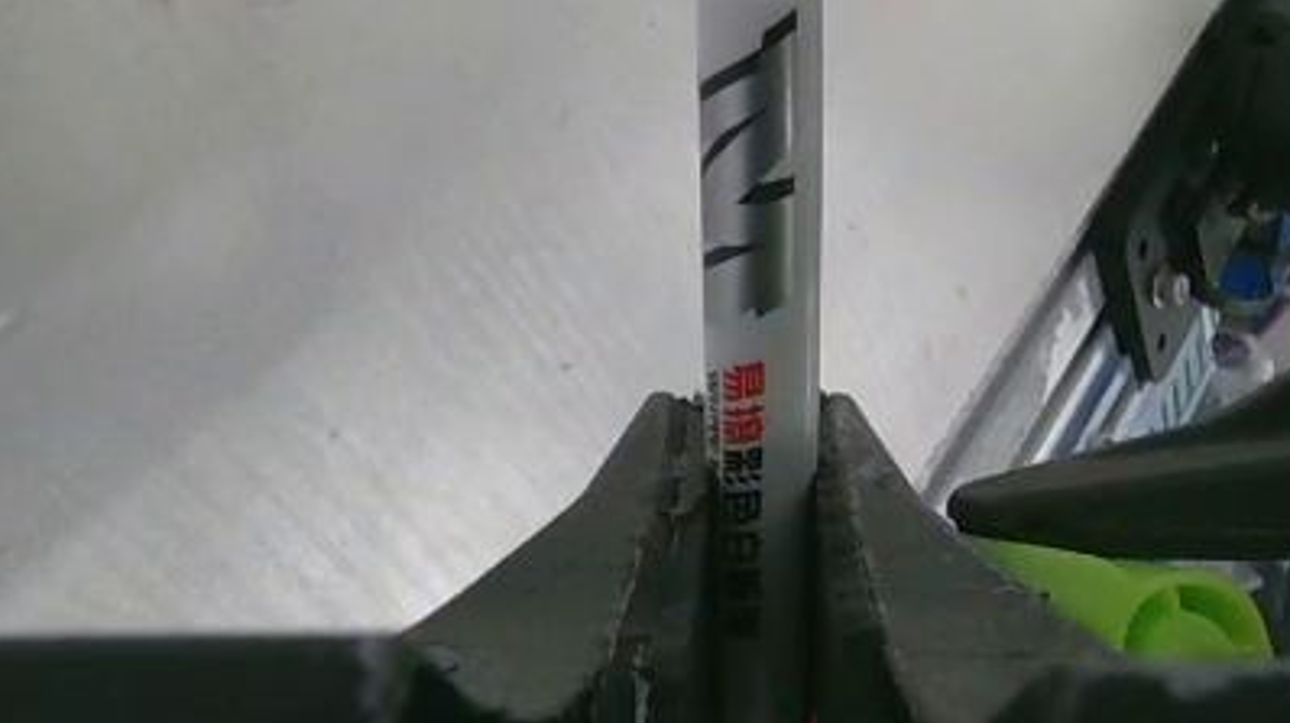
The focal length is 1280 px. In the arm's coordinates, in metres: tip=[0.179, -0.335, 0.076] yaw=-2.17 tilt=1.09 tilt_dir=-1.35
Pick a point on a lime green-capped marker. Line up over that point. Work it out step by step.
Lime green-capped marker: at (1149, 611)
Where the gripper would land: (445, 350)
Offset right in the picture ≈ -0.029 m, ignoring height (the point only appears right of the landing spot because of the viewpoint)
Offset up in the picture ≈ 0.004 m
Picture right, in the arm's axes = (cos(yaw), sin(yaw)) = (cos(-2.17), sin(-2.17)) = (-0.564, -0.826)
Picture up, in the arm's axes = (-sin(yaw), cos(yaw)) = (0.826, -0.564)
Move = offset right × picture right + offset up × picture up = -0.029 × (-0.564, -0.826) + 0.004 × (0.826, -0.564) = (0.020, 0.022) m
Target = tip + move = (0.179, -0.335) + (0.020, 0.022) = (0.199, -0.313) m
Length of the move = √(0.020² + 0.022²) = 0.030 m
Lined up already (within 0.02 m)? 0.030 ≥ 0.02, so no
